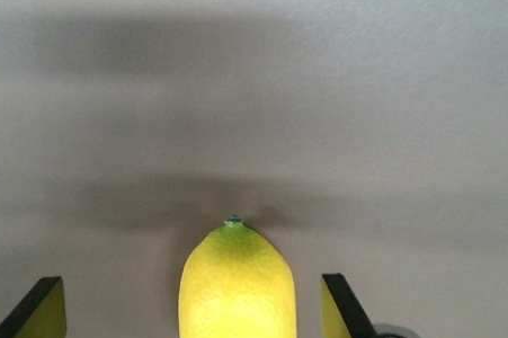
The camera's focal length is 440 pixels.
Question: For the TCP to reach the lemon, what translation is needed in the TCP frame? Use a full sentence.
Answer: Expressed in the hand's own frame, the displacement to the lemon is 0.018 m to the right, 0.030 m down and 0.027 m forward.

